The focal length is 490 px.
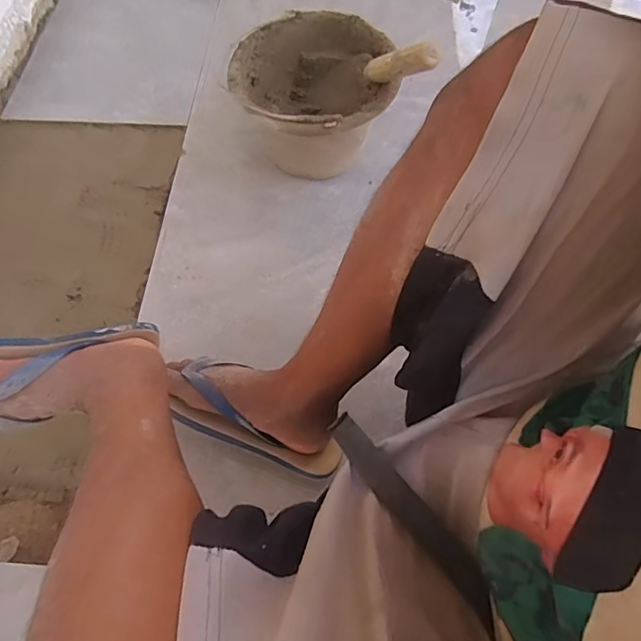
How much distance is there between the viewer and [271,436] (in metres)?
0.570

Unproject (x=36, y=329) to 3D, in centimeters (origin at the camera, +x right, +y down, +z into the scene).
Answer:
(-42.3, 1.1, 72.0)

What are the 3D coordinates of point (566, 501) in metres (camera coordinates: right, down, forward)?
(0.143, 0.105, 0.296)

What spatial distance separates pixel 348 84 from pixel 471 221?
553 millimetres

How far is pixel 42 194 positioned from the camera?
82.8cm

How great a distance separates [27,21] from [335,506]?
1124 mm

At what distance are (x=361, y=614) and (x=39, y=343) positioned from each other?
0.387 meters

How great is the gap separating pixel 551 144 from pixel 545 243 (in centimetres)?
6.0

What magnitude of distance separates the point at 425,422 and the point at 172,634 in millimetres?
238

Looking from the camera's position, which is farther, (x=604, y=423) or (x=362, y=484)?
(x=362, y=484)

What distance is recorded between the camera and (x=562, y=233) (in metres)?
0.296

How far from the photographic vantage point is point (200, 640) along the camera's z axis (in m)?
0.240

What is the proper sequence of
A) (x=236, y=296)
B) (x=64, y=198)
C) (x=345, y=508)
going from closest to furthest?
1. (x=345, y=508)
2. (x=236, y=296)
3. (x=64, y=198)

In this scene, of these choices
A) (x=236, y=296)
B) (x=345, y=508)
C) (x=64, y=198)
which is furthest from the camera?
(x=64, y=198)

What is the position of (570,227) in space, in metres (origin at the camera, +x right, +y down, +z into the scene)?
(0.146, -0.055, 0.293)

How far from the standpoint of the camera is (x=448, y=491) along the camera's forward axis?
396 mm

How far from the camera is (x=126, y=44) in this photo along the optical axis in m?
1.014

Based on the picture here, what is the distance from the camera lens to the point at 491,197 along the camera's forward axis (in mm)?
303

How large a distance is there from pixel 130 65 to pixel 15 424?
2.678ft

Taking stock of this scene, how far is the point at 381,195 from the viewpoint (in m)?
0.380

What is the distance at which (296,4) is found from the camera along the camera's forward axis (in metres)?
1.090
